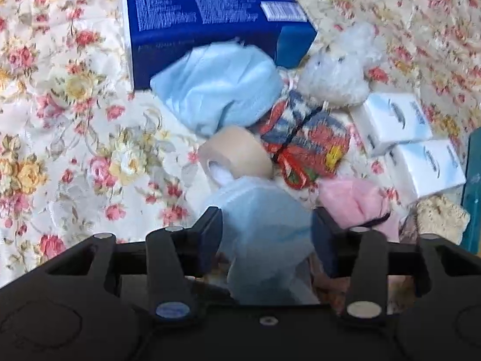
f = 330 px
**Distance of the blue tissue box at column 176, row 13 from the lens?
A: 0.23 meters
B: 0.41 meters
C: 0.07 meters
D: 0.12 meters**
A

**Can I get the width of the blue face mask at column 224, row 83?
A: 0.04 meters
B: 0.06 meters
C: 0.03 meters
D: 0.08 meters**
D

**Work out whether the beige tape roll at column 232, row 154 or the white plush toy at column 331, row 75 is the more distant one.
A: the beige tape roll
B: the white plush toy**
B

